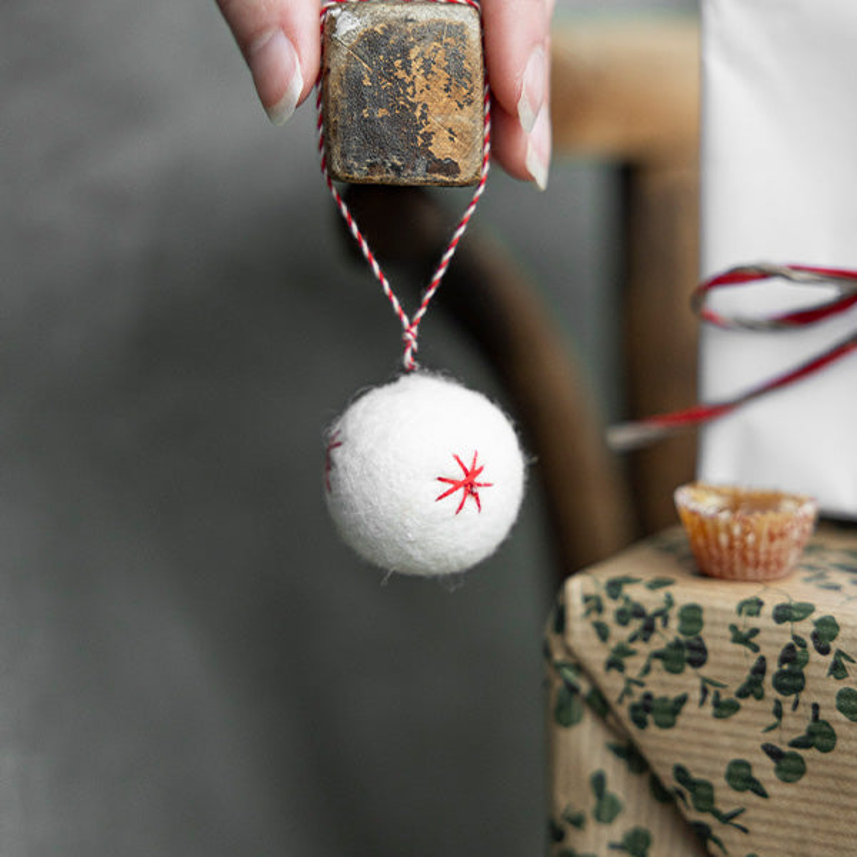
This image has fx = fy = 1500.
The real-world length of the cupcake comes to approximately 0.026 metres.
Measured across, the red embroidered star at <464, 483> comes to 0.009 metres.
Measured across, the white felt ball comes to 0.035 metres.
